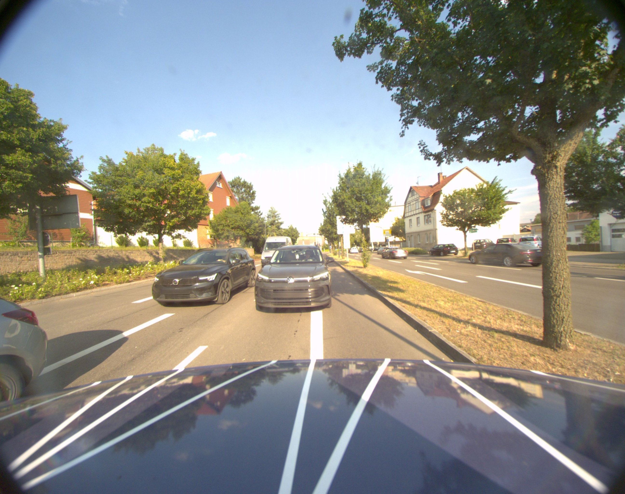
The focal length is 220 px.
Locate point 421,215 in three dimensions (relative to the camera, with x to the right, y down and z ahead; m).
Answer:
(18.19, -5.70, 37.05)

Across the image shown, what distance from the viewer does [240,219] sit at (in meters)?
24.1

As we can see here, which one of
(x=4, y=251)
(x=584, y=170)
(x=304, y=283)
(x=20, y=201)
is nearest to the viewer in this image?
(x=304, y=283)

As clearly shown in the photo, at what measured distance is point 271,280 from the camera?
492 centimetres

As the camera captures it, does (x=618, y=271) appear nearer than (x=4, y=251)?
Yes

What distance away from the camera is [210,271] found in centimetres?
632

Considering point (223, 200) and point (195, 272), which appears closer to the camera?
point (195, 272)

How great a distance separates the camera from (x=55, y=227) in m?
9.33

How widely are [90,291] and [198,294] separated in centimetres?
713

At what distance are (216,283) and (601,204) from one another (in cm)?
1858

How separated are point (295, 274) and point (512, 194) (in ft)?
77.8

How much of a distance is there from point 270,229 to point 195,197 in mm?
36111

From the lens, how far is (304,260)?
7015 mm

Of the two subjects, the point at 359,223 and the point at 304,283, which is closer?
the point at 304,283

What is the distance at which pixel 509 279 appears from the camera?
31.1 ft

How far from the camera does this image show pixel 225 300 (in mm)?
6343

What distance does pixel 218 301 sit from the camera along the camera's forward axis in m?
5.87

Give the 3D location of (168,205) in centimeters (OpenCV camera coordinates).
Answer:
(-1137, -342, 1714)

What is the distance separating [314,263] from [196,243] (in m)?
30.1

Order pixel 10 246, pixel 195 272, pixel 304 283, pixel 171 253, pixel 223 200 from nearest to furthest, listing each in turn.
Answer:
pixel 304 283
pixel 195 272
pixel 10 246
pixel 171 253
pixel 223 200

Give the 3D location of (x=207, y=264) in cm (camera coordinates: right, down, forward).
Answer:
(-387, 53, 798)

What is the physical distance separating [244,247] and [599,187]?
43.6 meters

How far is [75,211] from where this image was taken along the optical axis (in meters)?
9.25
